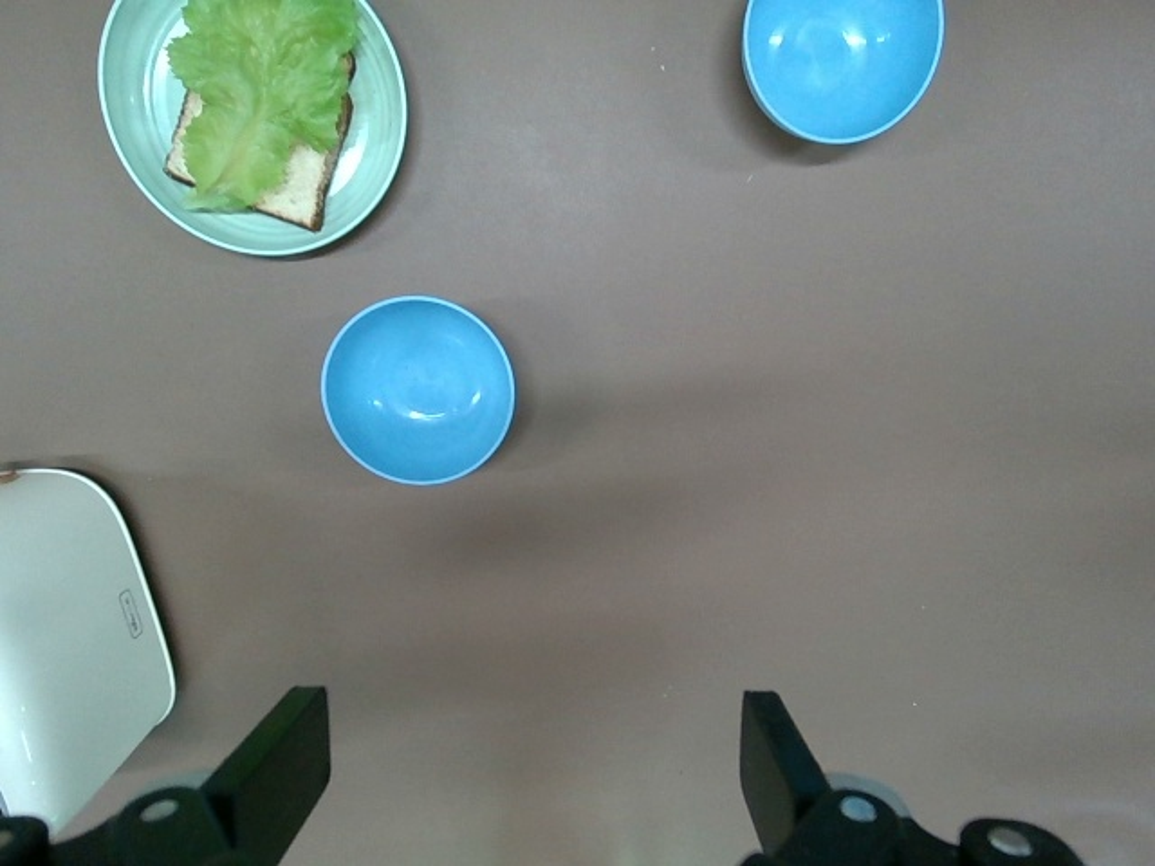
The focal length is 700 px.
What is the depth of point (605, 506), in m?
0.572
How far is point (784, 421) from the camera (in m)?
0.565
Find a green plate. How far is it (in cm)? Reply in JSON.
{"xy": [141, 94], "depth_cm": 46.5}
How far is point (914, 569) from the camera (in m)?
0.604
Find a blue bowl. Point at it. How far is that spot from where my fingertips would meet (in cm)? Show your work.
Where the fingertips would meet: pixel (539, 705), depth ~ 16.4 cm
Blue bowl: pixel (415, 377), depth ~ 51.8 cm
Ahead = object depth - fingertip depth = 51.8 - 16.4 = 35.4 cm
Right of the fingertips ~ -11.3 cm
Down from the fingertips ~ -10.9 cm
Distance = sqrt(ahead**2 + right**2 + down**2) = sqrt(35.4**2 + (-11.3)**2 + (-10.9)**2) = 38.7 cm
